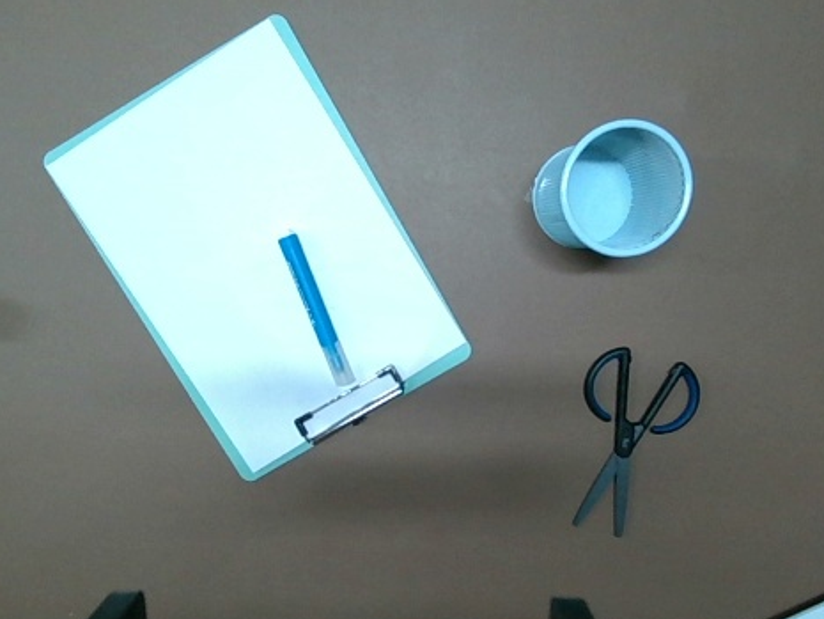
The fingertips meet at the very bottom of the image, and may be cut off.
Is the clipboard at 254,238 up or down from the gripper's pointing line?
Move the gripper up.
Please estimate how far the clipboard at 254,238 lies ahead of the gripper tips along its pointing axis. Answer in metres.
0.405 m ahead.
